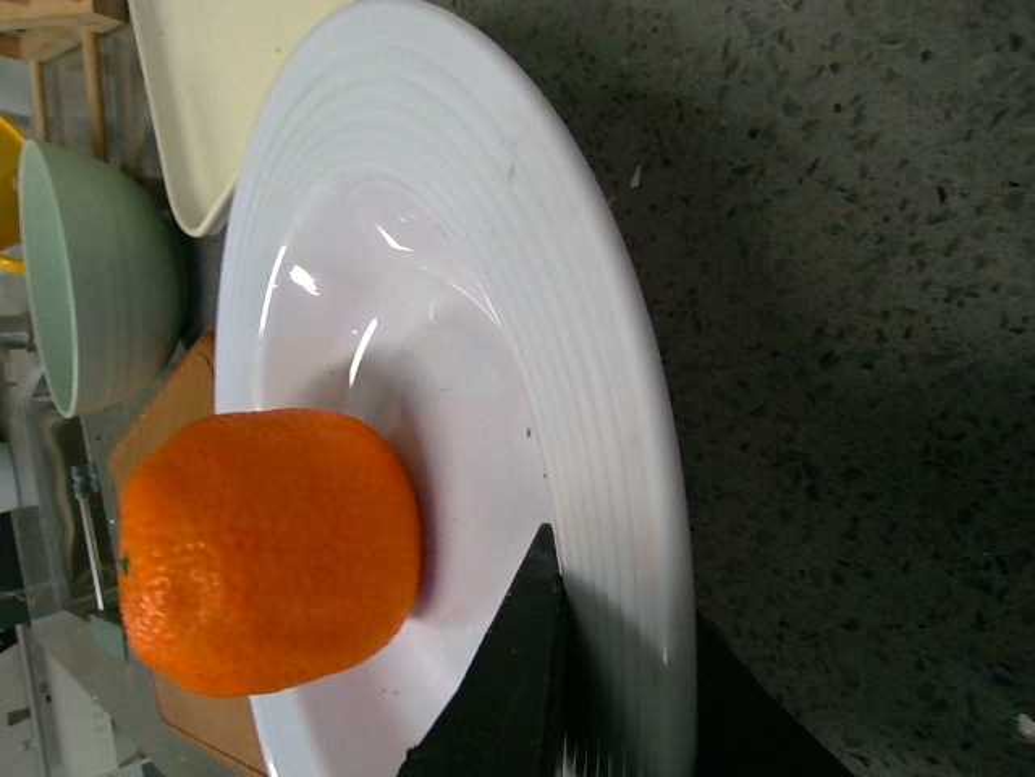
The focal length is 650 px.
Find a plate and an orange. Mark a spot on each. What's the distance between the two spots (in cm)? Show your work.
Plate: at (429, 282), depth: about 14.7 cm
Orange: at (270, 538), depth: about 14.0 cm
Offset in the image plane: about 6.6 cm
Depth offset = 14.7 - 14.0 = 0.7 cm
Distance = sqrt(offset in the image plane^2 + depth offset^2) = sqrt(6.6^2 + 0.7^2) = 6.6 cm
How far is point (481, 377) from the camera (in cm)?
14.3
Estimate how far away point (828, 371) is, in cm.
10.4
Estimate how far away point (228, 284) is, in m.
0.213
